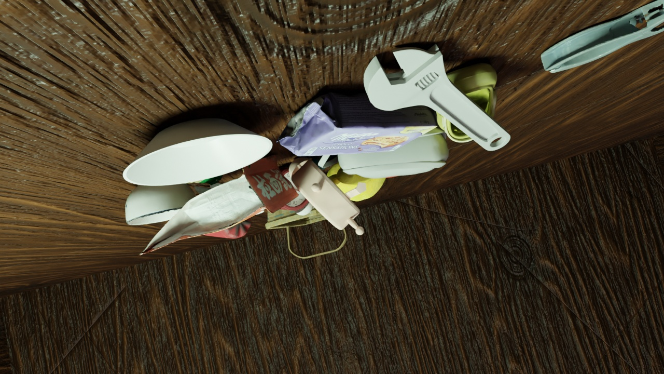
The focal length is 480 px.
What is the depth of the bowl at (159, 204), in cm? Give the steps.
Edges: (126, 199), (194, 196)
Physical size parallel to the image plane ≈ 11.0 cm
Apparent size = √((194 − 126)² + (199 − 196)²) = 68 px
Depth = focal length × physical size / apparent size = 480 × 11.0 / 68 = 77.6 cm
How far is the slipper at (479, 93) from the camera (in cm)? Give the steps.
Edges: (479, 63), (457, 142)
Physical size parallel to the image plane ≈ 11.2 cm
Apparent size = √((479 − 457)² + (142 − 63)²) = 82 px
Depth = focal length × physical size / apparent size = 480 × 11.2 / 82 = 65.6 cm
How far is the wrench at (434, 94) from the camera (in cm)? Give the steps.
Edges: (363, 80), (510, 137)
Physical size parallel to the image plane ≈ 18.7 cm
Apparent size = √((510 − 363)² + (137 − 80)²) = 158 px
Depth = focal length × physical size / apparent size = 480 × 18.7 / 158 = 56.8 cm
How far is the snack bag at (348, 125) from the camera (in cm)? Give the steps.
Edges: (280, 136), (437, 127)
Physical size parallel to the image plane ≈ 20.2 cm
Apparent size = √((437 − 280)² + (136 − 127)²) = 157 px
Depth = focal length × physical size / apparent size = 480 × 20.2 / 157 = 61.8 cm
